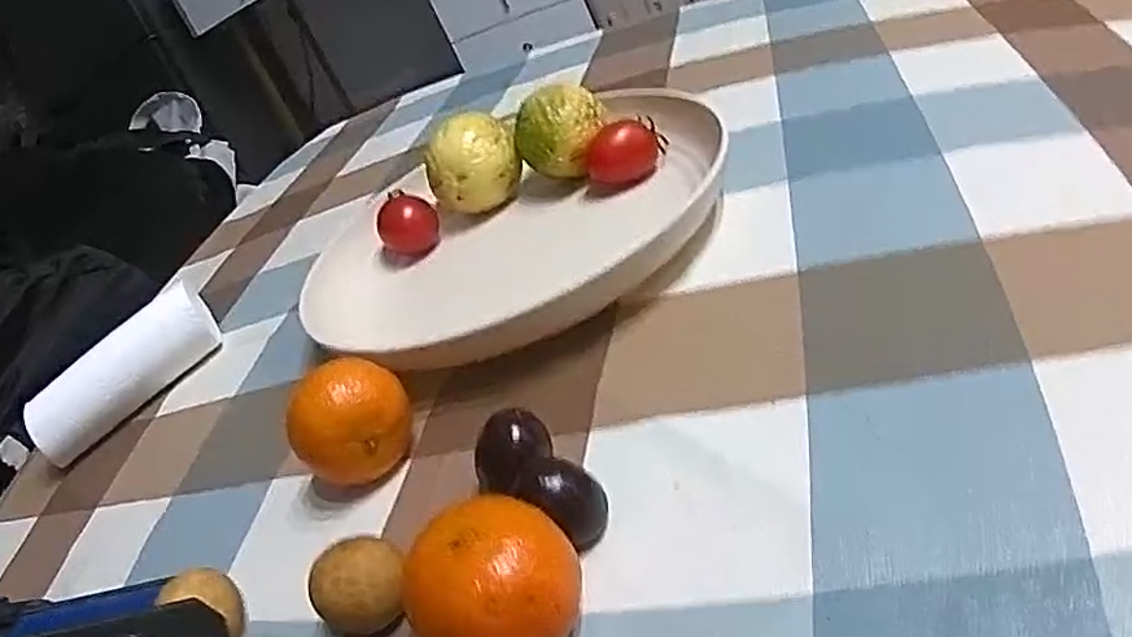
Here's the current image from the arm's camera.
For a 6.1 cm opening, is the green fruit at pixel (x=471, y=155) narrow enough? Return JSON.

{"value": true}

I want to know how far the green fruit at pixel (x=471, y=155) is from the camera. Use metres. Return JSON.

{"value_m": 0.353}

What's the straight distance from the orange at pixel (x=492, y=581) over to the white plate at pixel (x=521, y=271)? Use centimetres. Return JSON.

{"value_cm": 18.6}

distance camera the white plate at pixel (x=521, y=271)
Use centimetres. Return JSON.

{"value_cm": 32.5}

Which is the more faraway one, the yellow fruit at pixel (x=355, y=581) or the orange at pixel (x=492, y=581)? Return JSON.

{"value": "yellow fruit"}

